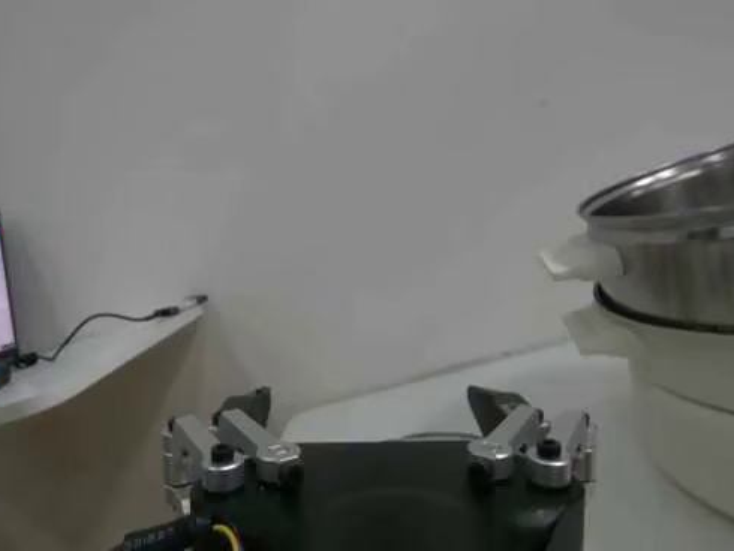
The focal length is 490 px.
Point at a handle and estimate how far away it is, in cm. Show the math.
Pixel: (584, 261)
Endpoints: (540, 257), (619, 257)
Size in pixels = 619 - 540 = 79 px
Physical size ~ 5.6 cm
Depth = focal length * physical size / size in pixels = 490 * 5.6 / 79 = 34.7 cm
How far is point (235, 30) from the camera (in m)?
0.68
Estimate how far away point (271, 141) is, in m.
0.70
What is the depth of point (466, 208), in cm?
67.8
